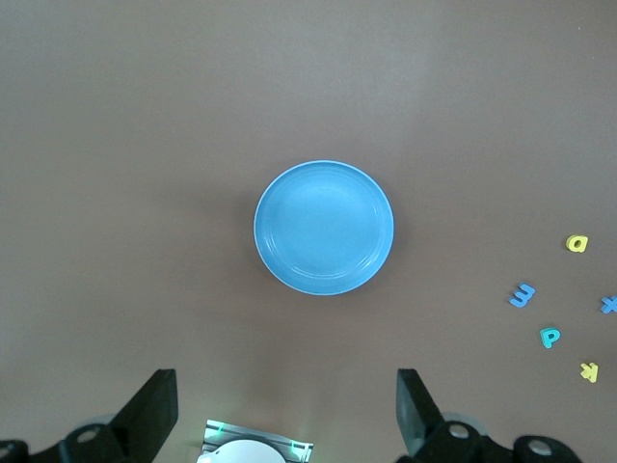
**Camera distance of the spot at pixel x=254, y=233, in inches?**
22.0

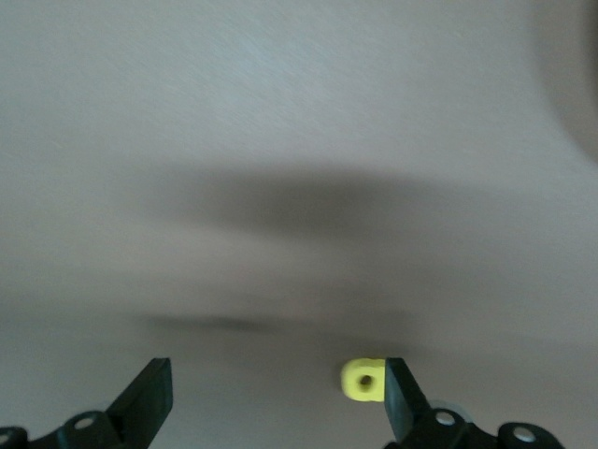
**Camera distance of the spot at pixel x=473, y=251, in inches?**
7.7

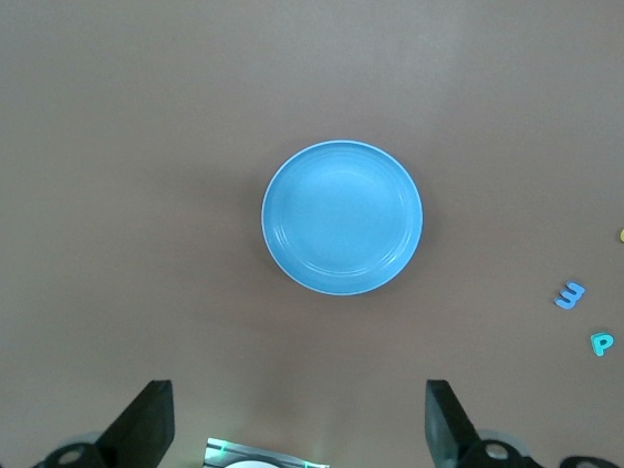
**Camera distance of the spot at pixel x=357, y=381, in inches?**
24.4

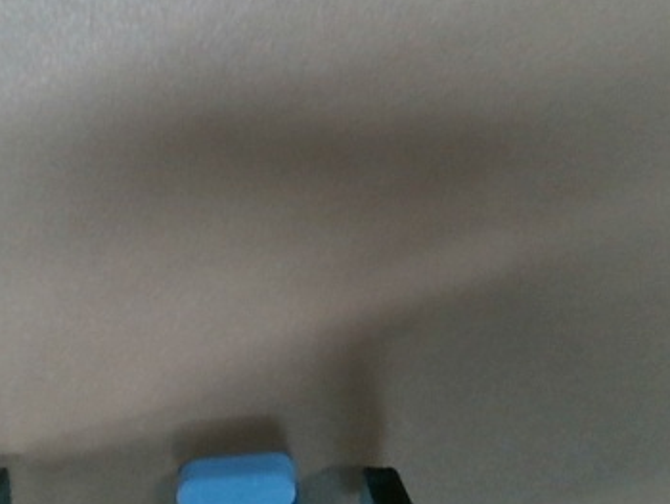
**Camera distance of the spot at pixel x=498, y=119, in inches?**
5.6

